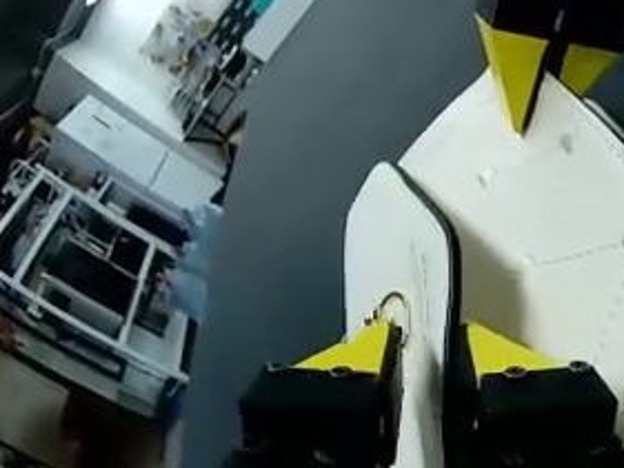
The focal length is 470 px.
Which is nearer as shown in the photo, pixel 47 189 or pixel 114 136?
pixel 47 189

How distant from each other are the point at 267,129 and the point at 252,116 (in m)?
0.314

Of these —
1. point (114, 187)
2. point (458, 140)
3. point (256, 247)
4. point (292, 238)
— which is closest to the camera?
point (458, 140)

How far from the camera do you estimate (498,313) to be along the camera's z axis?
0.134 meters

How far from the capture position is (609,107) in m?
0.177

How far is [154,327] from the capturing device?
386.2 cm

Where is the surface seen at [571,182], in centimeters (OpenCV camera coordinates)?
(7.4, -1.3, 12.0)

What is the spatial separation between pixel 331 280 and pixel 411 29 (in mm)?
291

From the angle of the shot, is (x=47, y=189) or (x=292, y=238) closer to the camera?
(x=292, y=238)

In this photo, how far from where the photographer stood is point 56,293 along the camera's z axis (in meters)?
3.273

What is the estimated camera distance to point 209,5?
16.953ft

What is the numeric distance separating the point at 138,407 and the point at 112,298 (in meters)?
0.951

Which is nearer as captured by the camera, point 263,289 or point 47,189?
point 263,289

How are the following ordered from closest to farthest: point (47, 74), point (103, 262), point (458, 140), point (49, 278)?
point (458, 140), point (49, 278), point (103, 262), point (47, 74)

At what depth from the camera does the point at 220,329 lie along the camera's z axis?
53.2 centimetres

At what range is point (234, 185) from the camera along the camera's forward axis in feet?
2.862

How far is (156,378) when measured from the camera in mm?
3385

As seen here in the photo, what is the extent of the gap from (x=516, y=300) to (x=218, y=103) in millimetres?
5875

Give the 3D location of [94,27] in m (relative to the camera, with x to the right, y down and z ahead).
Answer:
(-3.080, -2.547, 5.419)

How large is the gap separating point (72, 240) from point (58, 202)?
14.40 inches

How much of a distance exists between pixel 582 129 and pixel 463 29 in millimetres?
279

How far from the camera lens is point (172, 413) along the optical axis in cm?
343.5

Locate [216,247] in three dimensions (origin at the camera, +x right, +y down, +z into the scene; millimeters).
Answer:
(-154, 24, 749)
